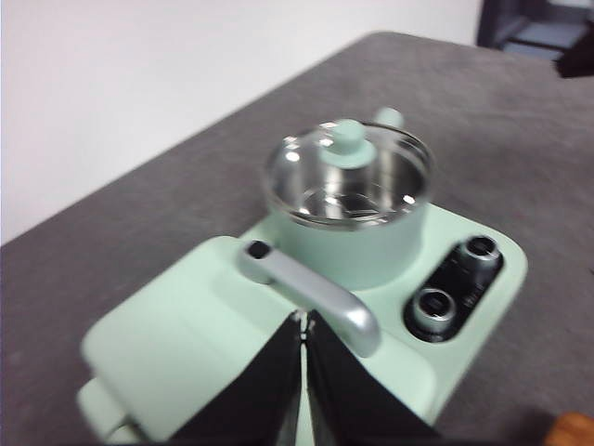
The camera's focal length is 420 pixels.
Is the lid less than 56 cm from where the fingers end?
Yes

